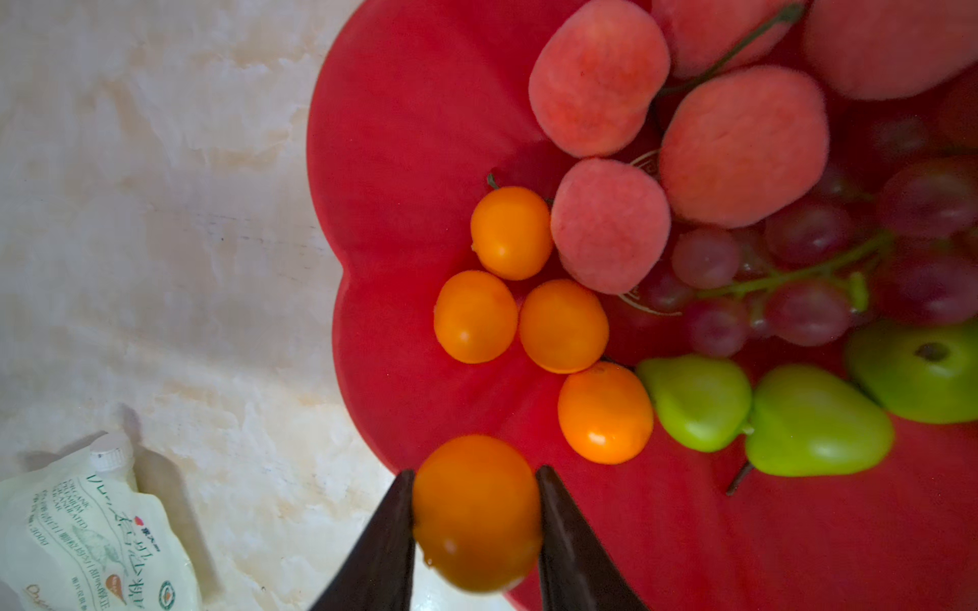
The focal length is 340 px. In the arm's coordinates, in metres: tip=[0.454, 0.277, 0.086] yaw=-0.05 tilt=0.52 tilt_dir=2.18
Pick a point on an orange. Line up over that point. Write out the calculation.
Orange: at (477, 493)
Spot straight below the gripper: (472, 486)
Gap right in the image ≈ 0.007 m
Gap up in the image ≈ 0.009 m (measured parallel to the ground, though from here the point appears below the landing spot)
Image right, in the arm's axes = (cos(yaw), sin(yaw)) = (cos(-0.05), sin(-0.05)) = (0.999, -0.050)
Image up, in the arm's axes = (-sin(yaw), cos(yaw)) = (0.050, 0.999)
Move = gap right × image right + gap up × image up = 0.007 × (0.999, -0.050) + 0.009 × (0.050, 0.999) = (0.007, 0.009) m
Goal = tip + move = (0.454, 0.277) + (0.007, 0.009) = (0.461, 0.286) m
Length of the move = √(0.007² + 0.009²) = 0.011 m
Lined up before the move (within 0.02 m)? 0.011 < 0.02, so yes
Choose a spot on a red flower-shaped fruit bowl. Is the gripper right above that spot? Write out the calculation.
Red flower-shaped fruit bowl: at (419, 115)
Spot straight below the gripper: (472, 486)
Gap right in the image ≈ -0.031 m
Gap up in the image ≈ 0.109 m
Image right, in the arm's axes = (cos(yaw), sin(yaw)) = (cos(-0.05), sin(-0.05)) = (0.999, -0.050)
Image up, in the arm's axes = (-sin(yaw), cos(yaw)) = (0.050, 0.999)
Move = gap right × image right + gap up × image up = -0.031 × (0.999, -0.050) + 0.109 × (0.050, 0.999) = (-0.026, 0.110) m
Goal = tip + move = (0.454, 0.277) + (-0.026, 0.110) = (0.428, 0.387) m
Length of the move = √((-0.026)² + 0.110²) = 0.113 m
Lined up (within 0.02 m)? 0.113 ≥ 0.02, so no
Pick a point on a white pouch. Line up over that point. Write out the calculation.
White pouch: at (93, 552)
Spot straight below the gripper: (472, 486)
Gap right in the image ≈ -0.340 m
Gap up in the image ≈ -0.157 m
Image right, in the arm's axes = (cos(yaw), sin(yaw)) = (cos(-0.05), sin(-0.05)) = (0.999, -0.050)
Image up, in the arm's axes = (-sin(yaw), cos(yaw)) = (0.050, 0.999)
Move = gap right × image right + gap up × image up = -0.340 × (0.999, -0.050) + (-0.157) × (0.050, 0.999) = (-0.348, -0.140) m
Goal = tip + move = (0.454, 0.277) + (-0.348, -0.140) = (0.106, 0.137) m
Length of the move = √((-0.348)² + (-0.140)²) = 0.375 m
Lined up before the move (within 0.02 m)? 0.375 ≥ 0.02, so no
